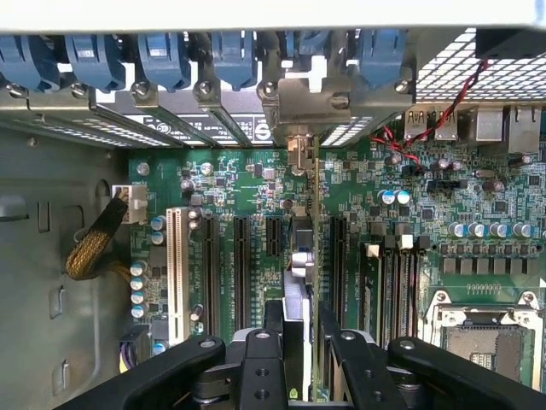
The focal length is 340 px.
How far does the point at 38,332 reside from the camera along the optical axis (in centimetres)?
15.1

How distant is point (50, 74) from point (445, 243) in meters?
0.221

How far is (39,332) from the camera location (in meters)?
0.152

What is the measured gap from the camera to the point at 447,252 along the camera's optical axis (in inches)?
8.45

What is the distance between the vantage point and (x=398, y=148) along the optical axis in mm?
198

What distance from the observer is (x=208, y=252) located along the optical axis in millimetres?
215

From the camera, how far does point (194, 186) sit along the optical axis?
0.220 metres

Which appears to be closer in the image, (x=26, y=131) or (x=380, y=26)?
(x=380, y=26)

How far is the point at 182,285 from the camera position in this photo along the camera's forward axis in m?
0.212

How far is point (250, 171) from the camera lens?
0.218m

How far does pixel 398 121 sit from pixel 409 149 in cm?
2.1

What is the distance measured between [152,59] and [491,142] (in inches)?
7.13

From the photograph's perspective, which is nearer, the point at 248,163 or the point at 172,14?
the point at 172,14

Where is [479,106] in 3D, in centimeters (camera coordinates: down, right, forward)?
(-5.5, 11.1, 17.8)

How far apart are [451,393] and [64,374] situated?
176 millimetres

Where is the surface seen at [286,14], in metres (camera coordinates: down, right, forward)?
(-0.036, 0.003, 0.062)

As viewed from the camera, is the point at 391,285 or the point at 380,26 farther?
the point at 391,285

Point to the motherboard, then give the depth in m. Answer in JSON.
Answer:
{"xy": [257, 184], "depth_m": 0.218}
